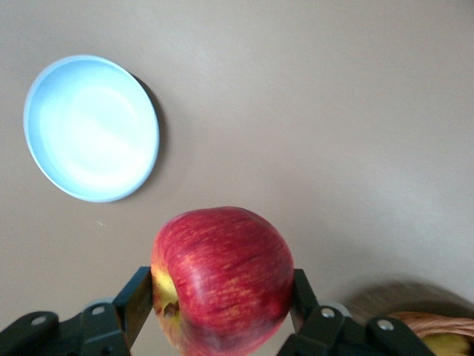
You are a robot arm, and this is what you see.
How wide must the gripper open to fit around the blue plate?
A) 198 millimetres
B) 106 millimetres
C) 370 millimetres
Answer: A
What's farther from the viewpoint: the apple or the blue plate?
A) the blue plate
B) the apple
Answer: A
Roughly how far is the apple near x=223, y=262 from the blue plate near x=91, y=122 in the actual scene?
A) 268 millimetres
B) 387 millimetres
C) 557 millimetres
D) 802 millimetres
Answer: B
